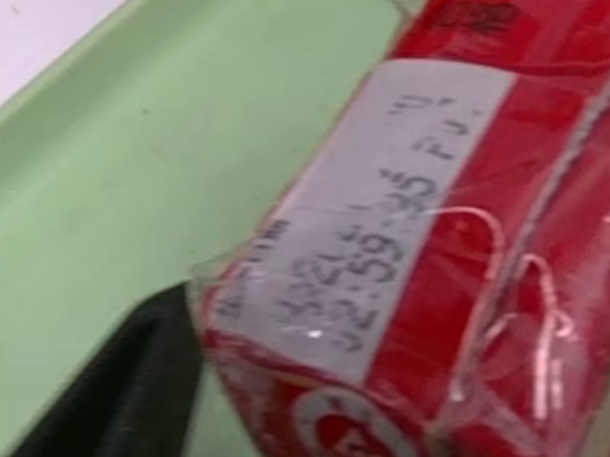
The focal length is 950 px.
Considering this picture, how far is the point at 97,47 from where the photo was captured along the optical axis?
19.2 centimetres

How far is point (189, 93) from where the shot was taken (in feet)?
0.643

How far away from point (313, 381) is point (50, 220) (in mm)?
129

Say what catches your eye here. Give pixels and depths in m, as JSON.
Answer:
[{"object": "carton", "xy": [505, 299], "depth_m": 0.063}]

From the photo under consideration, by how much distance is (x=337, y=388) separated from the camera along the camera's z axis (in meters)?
0.064

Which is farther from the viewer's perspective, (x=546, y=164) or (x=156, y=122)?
(x=156, y=122)

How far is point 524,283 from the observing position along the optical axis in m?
0.063

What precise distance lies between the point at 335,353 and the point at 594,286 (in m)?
0.018

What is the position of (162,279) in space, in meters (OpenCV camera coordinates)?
(-0.025, 0.010, 0.175)

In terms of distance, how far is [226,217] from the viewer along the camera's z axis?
180 millimetres

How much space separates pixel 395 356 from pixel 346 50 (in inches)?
5.55

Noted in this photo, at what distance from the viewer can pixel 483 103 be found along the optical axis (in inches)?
2.85

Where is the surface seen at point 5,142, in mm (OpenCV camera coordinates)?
(-54, -15, 187)

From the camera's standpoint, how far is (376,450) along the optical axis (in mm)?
65

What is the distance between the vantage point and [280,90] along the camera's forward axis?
19.4 cm
